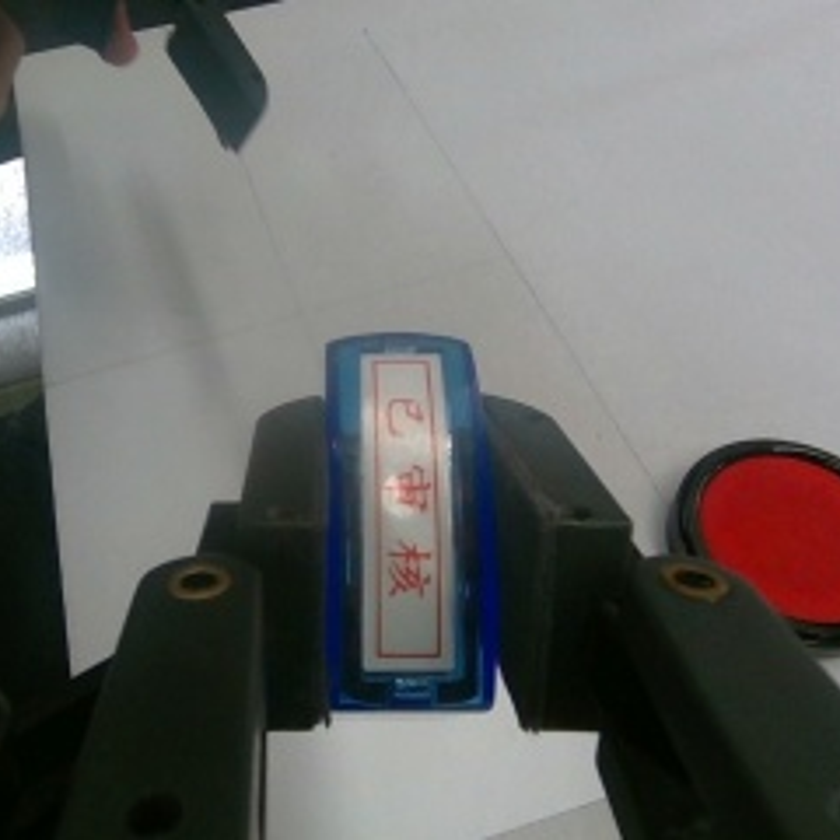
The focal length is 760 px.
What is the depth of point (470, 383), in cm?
10.3
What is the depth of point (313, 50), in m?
0.42
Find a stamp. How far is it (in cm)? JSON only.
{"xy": [407, 523], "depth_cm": 9.1}
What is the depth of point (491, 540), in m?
0.09
